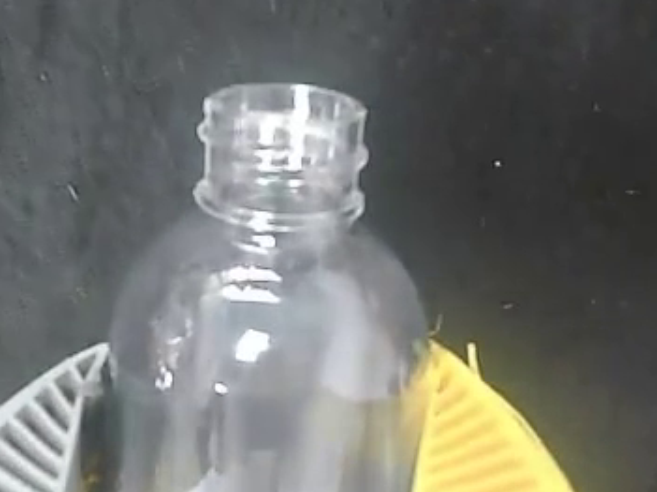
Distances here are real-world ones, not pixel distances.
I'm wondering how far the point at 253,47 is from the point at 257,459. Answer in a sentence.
Taking depth into account, the point at 257,459 and the point at 253,47 are 8.3 cm apart.
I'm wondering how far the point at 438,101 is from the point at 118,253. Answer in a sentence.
Taking depth into account, the point at 118,253 and the point at 438,101 are 6.9 cm apart.
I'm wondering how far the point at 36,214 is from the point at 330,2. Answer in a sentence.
Taking depth into account, the point at 330,2 and the point at 36,214 are 7.0 cm apart.
